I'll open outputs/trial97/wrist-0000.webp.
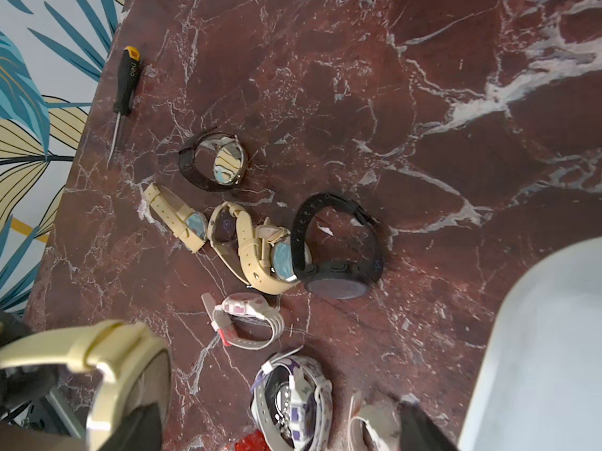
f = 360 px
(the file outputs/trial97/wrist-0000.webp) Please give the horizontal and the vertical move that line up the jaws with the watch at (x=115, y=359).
4.1 centimeters to the left, then 1.7 centimeters up

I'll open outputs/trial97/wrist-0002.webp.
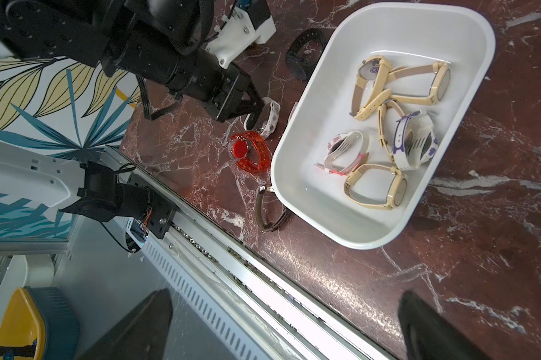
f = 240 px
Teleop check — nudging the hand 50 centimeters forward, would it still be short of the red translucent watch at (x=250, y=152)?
no

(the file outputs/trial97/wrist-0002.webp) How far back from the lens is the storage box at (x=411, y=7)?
25.0 centimeters

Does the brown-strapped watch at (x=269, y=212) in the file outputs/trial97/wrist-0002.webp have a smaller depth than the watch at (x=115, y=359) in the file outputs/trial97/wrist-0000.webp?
no

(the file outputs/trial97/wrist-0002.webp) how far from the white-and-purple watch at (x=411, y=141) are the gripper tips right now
22.7 centimeters

